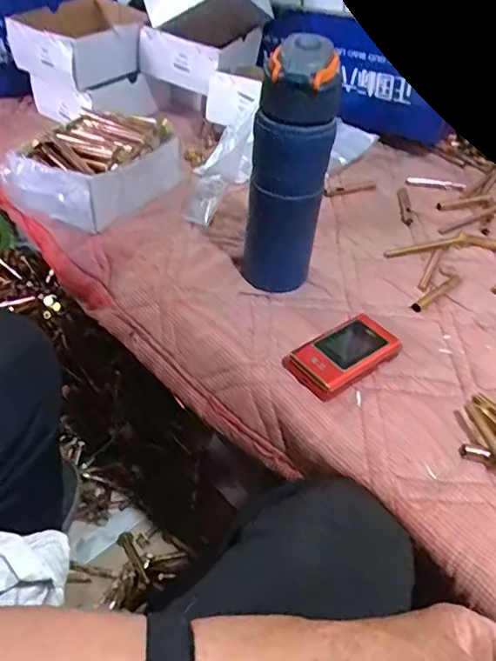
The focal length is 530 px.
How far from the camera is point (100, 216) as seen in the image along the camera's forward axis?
0.666 m

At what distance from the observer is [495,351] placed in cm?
53.7

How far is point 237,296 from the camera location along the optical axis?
1.881 ft

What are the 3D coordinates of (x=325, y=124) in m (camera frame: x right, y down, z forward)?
(0.069, -0.185, 0.475)

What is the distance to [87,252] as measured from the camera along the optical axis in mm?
666

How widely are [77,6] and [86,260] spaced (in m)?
0.520

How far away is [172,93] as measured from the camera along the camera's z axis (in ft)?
2.997

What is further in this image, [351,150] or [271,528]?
[351,150]

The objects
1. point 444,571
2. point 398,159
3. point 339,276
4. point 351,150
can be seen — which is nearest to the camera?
point 444,571

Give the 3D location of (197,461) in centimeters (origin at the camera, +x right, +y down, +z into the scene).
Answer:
(-9.3, 23.9, 96.6)

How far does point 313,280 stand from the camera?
23.74 inches

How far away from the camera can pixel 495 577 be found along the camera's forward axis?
1.187 feet

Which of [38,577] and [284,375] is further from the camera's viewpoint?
[284,375]

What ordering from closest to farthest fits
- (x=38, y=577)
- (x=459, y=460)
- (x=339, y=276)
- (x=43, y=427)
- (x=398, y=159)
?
(x=38, y=577)
(x=459, y=460)
(x=43, y=427)
(x=339, y=276)
(x=398, y=159)

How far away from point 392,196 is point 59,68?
0.594 m

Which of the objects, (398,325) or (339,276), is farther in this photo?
(339,276)

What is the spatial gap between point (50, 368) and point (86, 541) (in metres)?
0.486

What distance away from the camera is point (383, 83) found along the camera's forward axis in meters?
0.848

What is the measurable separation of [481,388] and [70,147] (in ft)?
1.790

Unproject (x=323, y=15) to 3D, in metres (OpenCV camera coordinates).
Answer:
(0.124, -0.519, 0.870)

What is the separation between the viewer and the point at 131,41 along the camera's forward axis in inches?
33.72

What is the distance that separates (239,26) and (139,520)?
0.814 meters

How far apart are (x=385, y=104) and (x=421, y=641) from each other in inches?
32.19
